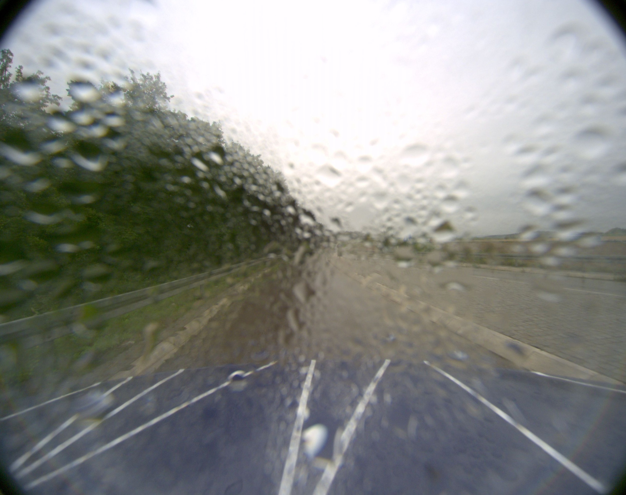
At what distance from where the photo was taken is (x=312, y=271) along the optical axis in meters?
14.5

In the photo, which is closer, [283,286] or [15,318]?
[15,318]

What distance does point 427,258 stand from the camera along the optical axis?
66.0ft

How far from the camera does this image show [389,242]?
39.3 metres

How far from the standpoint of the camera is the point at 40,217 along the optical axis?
651cm

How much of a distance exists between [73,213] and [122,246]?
3179 mm

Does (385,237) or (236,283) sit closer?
(236,283)

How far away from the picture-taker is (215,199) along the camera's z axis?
15.8 metres

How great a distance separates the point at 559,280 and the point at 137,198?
1926 cm

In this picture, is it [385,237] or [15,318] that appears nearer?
[15,318]

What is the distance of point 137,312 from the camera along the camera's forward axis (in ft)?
12.0

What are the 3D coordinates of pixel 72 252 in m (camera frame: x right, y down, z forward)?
(-7.38, 0.09, 6.72)

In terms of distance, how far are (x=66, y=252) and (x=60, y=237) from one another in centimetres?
62

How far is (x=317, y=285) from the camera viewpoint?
9.24 meters

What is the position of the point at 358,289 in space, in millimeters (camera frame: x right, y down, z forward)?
(1632, 1452, 8045)

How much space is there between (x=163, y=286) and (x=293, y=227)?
32.6 meters

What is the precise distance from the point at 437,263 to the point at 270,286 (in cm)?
1388

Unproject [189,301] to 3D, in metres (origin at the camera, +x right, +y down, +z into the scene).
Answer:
(-3.39, 1.40, 5.97)

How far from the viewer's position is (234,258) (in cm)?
1756

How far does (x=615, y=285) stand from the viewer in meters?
7.77

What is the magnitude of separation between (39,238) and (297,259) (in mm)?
23506

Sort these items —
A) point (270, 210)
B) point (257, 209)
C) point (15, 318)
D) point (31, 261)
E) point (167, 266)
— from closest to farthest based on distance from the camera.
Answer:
point (15, 318) → point (31, 261) → point (167, 266) → point (257, 209) → point (270, 210)

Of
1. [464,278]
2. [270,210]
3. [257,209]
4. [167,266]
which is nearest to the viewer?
[464,278]
